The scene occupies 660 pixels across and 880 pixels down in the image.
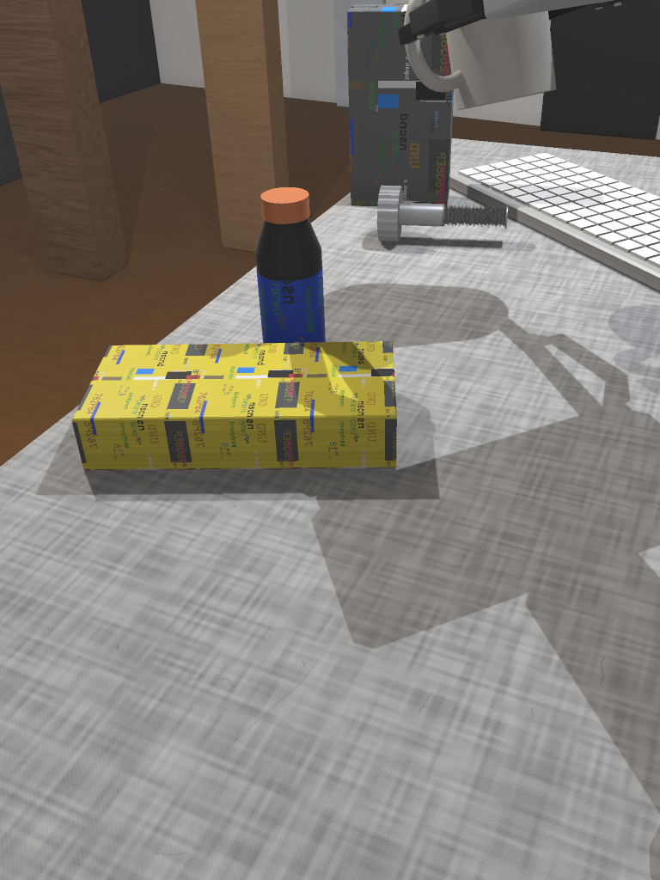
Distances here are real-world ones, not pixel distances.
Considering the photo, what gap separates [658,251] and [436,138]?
0.236m

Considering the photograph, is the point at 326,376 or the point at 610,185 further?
the point at 610,185

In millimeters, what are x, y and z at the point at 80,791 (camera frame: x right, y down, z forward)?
(-96, 136, 334)

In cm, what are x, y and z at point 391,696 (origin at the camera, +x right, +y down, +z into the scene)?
(2.6, 10.9, 36.6)

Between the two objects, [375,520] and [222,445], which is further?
[222,445]

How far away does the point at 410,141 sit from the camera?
2.668 feet

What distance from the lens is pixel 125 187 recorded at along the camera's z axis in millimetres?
3024

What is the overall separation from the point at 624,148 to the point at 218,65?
5.527 ft

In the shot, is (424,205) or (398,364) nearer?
(398,364)

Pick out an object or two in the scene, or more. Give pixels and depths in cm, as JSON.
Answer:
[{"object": "box", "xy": [241, 407], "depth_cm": 49.0}]

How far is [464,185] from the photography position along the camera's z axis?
0.865 m

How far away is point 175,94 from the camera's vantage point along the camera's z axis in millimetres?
4145

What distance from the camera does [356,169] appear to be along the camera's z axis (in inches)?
32.94

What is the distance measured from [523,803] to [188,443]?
265 millimetres

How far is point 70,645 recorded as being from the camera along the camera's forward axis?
39.6cm

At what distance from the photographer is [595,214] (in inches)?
30.38

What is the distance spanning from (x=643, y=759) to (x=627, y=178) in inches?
28.02

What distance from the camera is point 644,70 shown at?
10.361 ft
